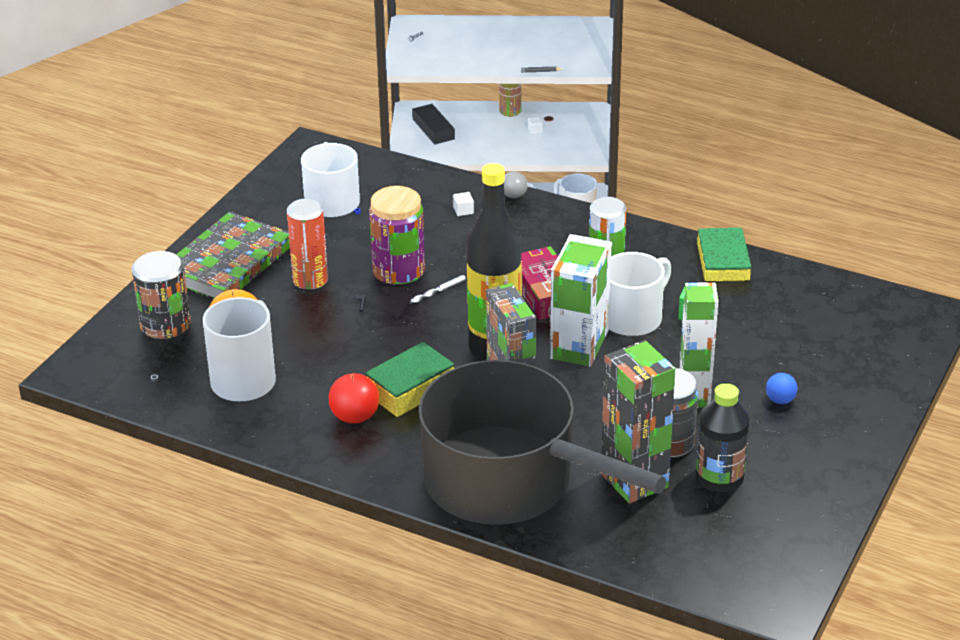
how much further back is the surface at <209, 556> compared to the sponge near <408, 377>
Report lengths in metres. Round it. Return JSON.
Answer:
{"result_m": 1.1}
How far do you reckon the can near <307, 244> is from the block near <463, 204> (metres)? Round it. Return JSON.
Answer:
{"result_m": 0.3}
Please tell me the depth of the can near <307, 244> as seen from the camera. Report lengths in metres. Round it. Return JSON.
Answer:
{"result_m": 2.9}
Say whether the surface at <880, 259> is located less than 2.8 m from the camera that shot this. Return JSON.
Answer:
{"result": false}
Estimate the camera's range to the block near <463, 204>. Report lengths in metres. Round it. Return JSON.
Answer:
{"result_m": 3.1}
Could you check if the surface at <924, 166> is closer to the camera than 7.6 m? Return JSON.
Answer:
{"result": true}
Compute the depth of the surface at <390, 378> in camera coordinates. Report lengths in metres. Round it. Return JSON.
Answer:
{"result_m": 2.7}
